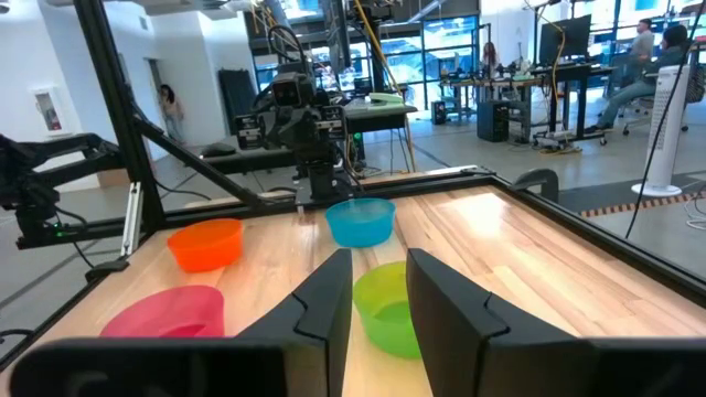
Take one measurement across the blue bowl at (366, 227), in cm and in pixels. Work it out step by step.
Real size ~ 10.1 cm
Edges: (329, 223), (392, 223)
Size in pixels = 392 - 329 = 63 px
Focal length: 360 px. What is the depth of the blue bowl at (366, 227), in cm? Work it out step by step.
Distance = focal length * real size / size in pixels = 360 * 10.1 / 63 = 57.7 cm
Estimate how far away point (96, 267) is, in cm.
58.5
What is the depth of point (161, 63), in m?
5.429
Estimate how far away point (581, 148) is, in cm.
390.8
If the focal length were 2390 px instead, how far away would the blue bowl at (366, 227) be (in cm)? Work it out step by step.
Distance = focal length * real size / size in pixels = 2390 * 10.1 / 63 = 383.2 cm
